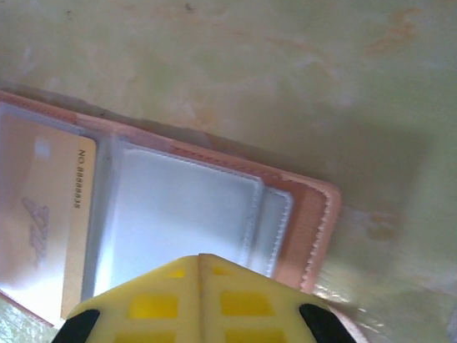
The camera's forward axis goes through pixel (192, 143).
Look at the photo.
Using the camera's axis convention (x right, y down, z forward), give the vector in centimeters that goes from the gripper's fingertips to the tan-gold credit card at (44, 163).
Answer: (-6.9, -2.7, 5.4)
Taking the point where the gripper's fingers meet when closed as the origin, give the x, y, z location of the wallet in centimeters along the camera axes, x right, y down, z forward.
Answer: (-4.6, -1.2, 4.5)
